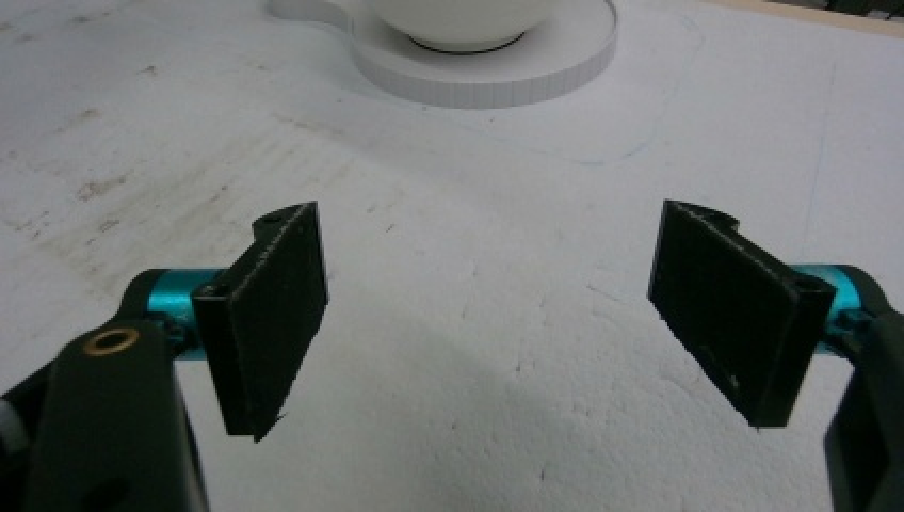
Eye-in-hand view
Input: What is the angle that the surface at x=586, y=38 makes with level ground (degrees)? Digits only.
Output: 3
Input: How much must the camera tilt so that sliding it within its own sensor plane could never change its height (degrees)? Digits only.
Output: 40
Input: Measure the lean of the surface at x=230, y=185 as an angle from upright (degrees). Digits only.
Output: 90
